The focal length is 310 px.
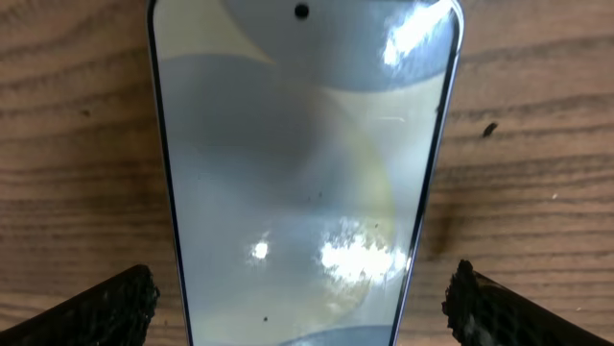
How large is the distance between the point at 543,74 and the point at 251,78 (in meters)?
0.078

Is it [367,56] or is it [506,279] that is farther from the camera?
[506,279]

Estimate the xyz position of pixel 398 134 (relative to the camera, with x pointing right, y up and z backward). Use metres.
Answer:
(0.023, 0.010, -0.081)

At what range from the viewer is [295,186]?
87 millimetres

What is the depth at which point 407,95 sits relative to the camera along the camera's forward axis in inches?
3.02

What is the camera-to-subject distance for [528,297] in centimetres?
11.1

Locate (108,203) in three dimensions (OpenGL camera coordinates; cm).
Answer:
(-6.6, -1.0, -10.2)

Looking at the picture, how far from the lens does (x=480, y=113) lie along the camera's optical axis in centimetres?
8.8

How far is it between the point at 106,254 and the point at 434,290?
118mm

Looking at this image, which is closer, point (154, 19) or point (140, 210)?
point (154, 19)

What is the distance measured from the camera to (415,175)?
0.278 ft

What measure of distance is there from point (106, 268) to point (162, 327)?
32 millimetres

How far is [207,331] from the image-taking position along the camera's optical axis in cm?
11.1

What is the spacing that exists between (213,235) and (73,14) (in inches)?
2.77

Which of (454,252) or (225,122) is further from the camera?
(454,252)

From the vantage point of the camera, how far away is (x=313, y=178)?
86mm

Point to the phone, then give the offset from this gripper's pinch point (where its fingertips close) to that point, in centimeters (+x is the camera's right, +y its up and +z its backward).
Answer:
(298, 173), offset (-0.2, 3.4, 0.9)

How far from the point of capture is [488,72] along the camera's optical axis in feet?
0.273
